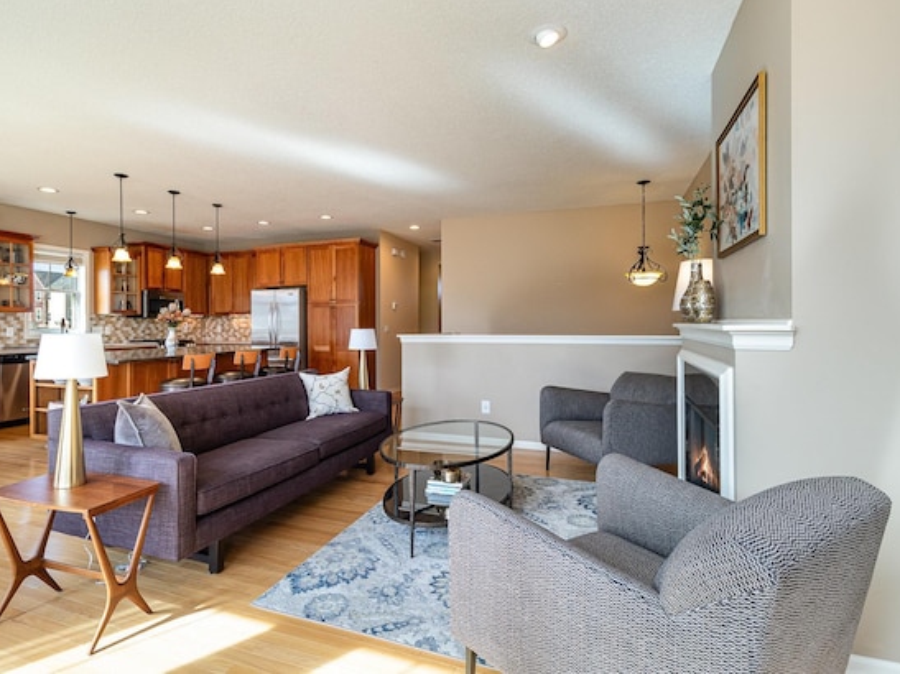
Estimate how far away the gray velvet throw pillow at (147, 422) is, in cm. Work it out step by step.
Opposite edges: (113, 436), (178, 437)
True size ≈ 32.1 cm
Apparent size = √((178 − 113)² + (437 − 436)²) = 65 px
Focal length ≈ 500 px
Distance from the camera = focal length × true size / apparent size = 500 × 32.1 / 65 = 246.9 cm
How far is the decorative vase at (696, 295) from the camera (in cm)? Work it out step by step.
Opposite edges: (700, 260), (694, 323)
True size ≈ 30.4 cm
Apparent size = √((700 − 694)² + (323 − 260)²) = 63 px
Distance from the camera = focal length × true size / apparent size = 500 × 30.4 / 63 = 241.3 cm
